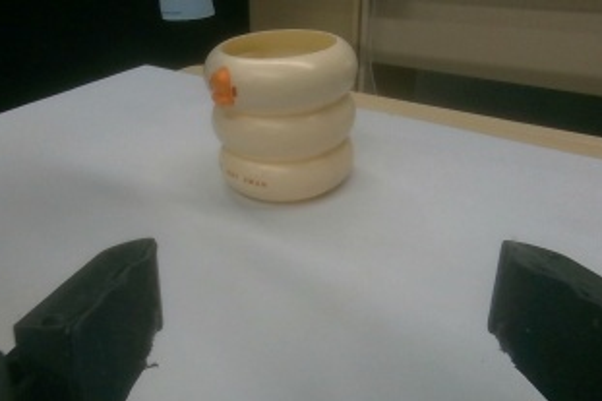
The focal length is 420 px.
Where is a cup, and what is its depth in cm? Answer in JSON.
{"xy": [283, 117], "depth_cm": 26.6}
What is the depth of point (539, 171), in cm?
32.6
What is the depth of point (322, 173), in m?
0.292
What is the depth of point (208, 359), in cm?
20.2
